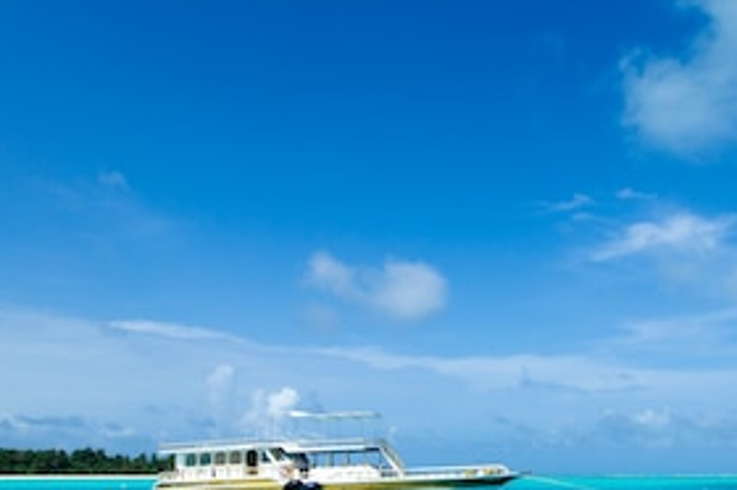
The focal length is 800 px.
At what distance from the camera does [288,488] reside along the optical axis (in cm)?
5228

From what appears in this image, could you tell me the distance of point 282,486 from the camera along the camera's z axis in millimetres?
52463

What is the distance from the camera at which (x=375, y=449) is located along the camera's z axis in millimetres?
51472

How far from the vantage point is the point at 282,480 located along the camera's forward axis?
173 ft
